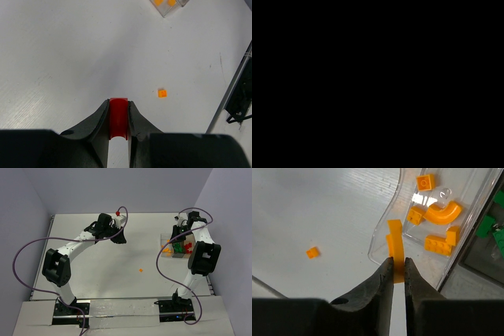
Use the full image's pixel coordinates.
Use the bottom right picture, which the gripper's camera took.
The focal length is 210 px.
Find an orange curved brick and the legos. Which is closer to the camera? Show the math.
Orange curved brick: at (395, 240), depth: about 13.9 cm
Legos: at (442, 212), depth: about 22.5 cm
Comparison: 13.9 < 22.5
Closer to the camera: orange curved brick
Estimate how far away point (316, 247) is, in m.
0.356
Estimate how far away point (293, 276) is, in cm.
42.5
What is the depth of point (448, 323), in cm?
3.2
